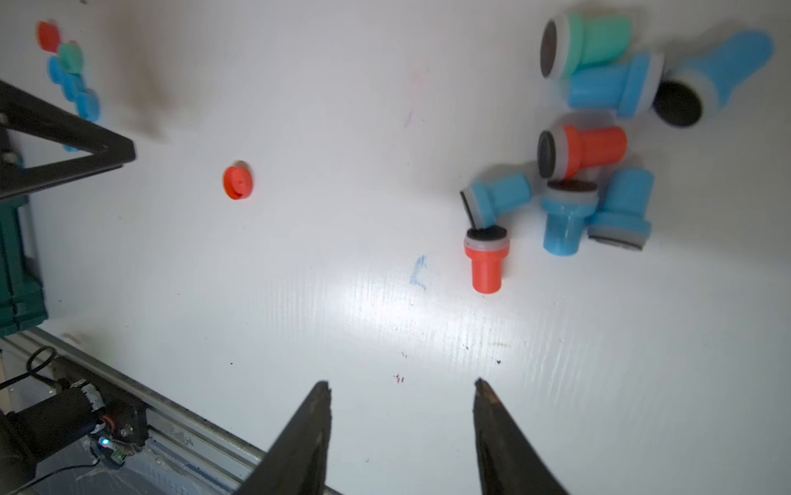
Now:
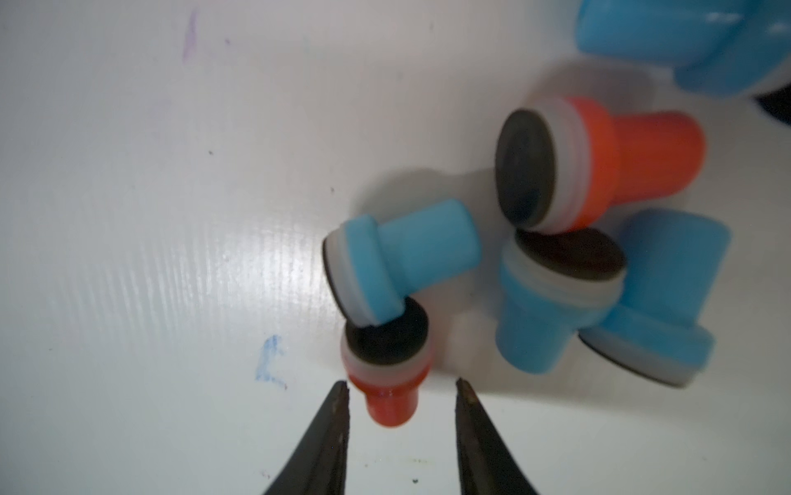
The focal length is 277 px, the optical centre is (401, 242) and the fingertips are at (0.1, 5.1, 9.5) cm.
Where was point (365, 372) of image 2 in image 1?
[475, 245]
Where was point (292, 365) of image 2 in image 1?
[430, 274]
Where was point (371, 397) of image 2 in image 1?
[478, 263]
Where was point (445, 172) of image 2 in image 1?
[513, 164]
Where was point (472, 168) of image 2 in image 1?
[526, 160]
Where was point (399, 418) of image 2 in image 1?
[490, 286]
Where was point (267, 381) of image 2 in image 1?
[415, 285]
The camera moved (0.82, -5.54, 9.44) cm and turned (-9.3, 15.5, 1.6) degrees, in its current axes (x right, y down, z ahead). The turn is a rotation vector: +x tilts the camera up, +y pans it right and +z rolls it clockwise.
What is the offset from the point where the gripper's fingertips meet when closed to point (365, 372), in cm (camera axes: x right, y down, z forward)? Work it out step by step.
Match in image 1: (475, 245)
Lens distortion: small
Corrected for the turn = (475, 245) rotated by (9.3, -15.5, -1.6) degrees = (398, 199)
Parallax in y = 199 - 372 = -173 px
Pixels from centre = 199 - 242 = -43 px
Depth = (focal length · move down - pixels from centre · move ahead) / parallax = (277 · (-5.54) - (-43) · 9.44) / (-173) = (-1534.58 - (-405.92)) / (-173) = -1128.66 / (-173) = 6.5 cm
Right of the camera ≈ -0.9 cm
Down from the camera ≈ 2.8 cm
From the fingertips = (right, down, depth) - fingertips = (-0.9, 2.8, 6.5) - (0.1, 5.1, 9.5) = (-1.0, -2.3, -3.0) cm
Between the fingers? no
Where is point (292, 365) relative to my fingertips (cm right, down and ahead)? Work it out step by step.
Match in image 1: (430, 274)
Lens distortion: small
Corrected for the turn = (430, 274) rotated by (9.3, -15.5, -1.6) degrees = (355, 229)
Parallax in y = 229 - 365 = -136 px
Pixels from centre = 229 - 242 = -13 px
Depth = (focal length · move down - pixels from centre · move ahead) / parallax = (277 · (-5.54) - (-13) · 9.44) / (-136) = (-1534.58 - (-122.72)) / (-136) = -1411.86 / (-136) = 10.4 cm
Right of the camera ≈ -4.1 cm
Down from the camera ≈ 4.3 cm
From the fingertips = (right, down, depth) - fingertips = (-4.1, 4.3, 10.4) - (0.1, 5.1, 9.5) = (-4.2, -0.8, 0.9) cm
Between the fingers? maybe
